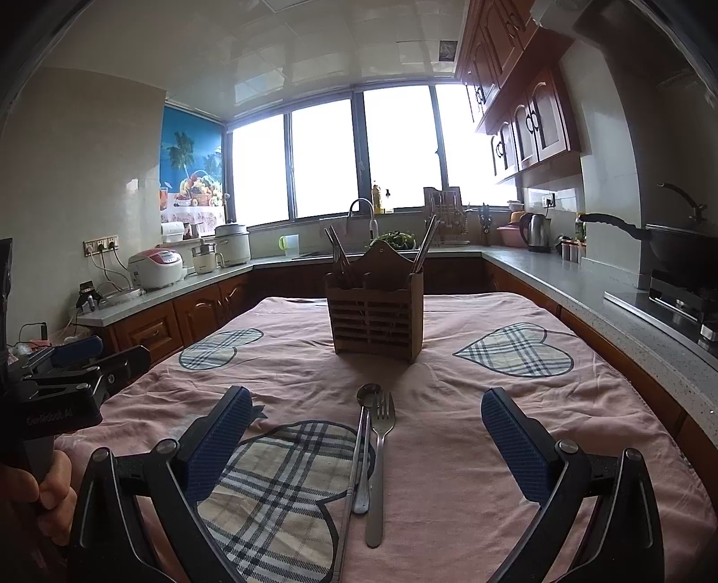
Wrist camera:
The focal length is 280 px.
How far away from the viewer does the wooden slatted utensil holder at (376, 314) sit (cm)? A rough figure will do.
43
Depth reading at the table at (449, 381) (cm)? A rough figure will do.
35
Is the spot at pixel (473, 118) at a shallower depth than the metal spoon at (365, 442)? True or false?
false
Estimate depth: the spot at pixel (381, 502). Measure in cm. A rough figure will do.
19
Between the kettle at (536, 233) and the thin chopstick at (350, 498), which is nearer the lens?
thin chopstick
